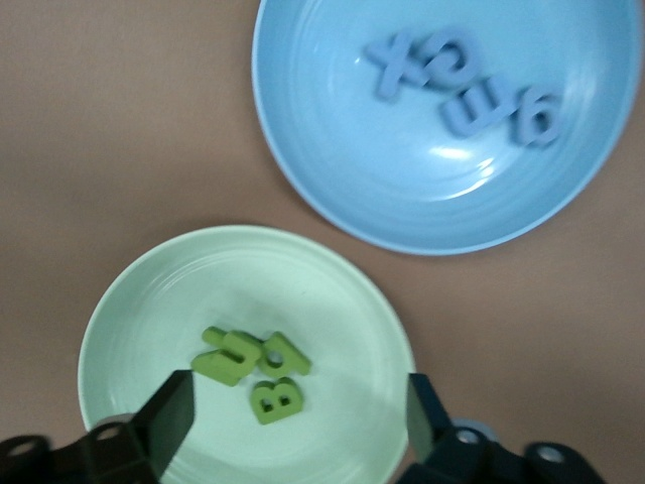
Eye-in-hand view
In camera coordinates, pixel (15, 146) has a depth of 23.6 centimetres.
In this photo, of pixel (98, 343) and pixel (417, 445), the one closer to the camera is pixel (417, 445).
Pixel (572, 358) sits 24.1 centimetres from the camera.
Pixel (29, 225) lies at roughly 24.2 centimetres from the camera.
Pixel (339, 326) lies at roughly 23.8 centimetres from the camera.
As the crow flies, pixel (40, 225) to pixel (15, 146) is 4.9 centimetres.
Seen from the camera, pixel (40, 225) lies at a depth of 24.2 centimetres.
